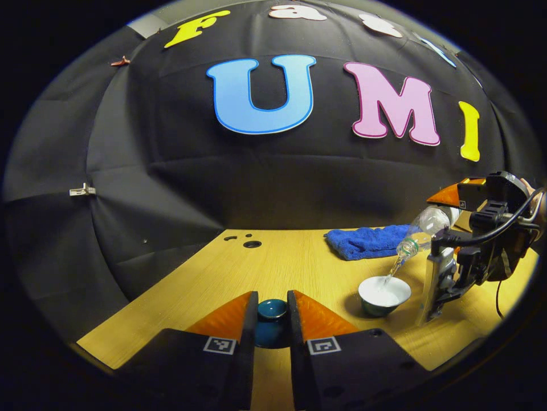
ok so the surface at <224, 221> and the surface at <342, 158>, which one is further away from the camera in this shot Answer: The surface at <224, 221>
I want to know how far the surface at <302, 279> is from the camera. Answer: 342mm
Which has the lower depth value, the surface at <213, 184> or the surface at <196, 262>? Answer: The surface at <196, 262>
Less than 200mm from the camera: is that where the surface at <405, 232> is? Answer yes or no. Answer: No
Check whether the distance from the camera to the surface at <130, 274> is below 1000mm. Answer yes or no. Answer: Yes
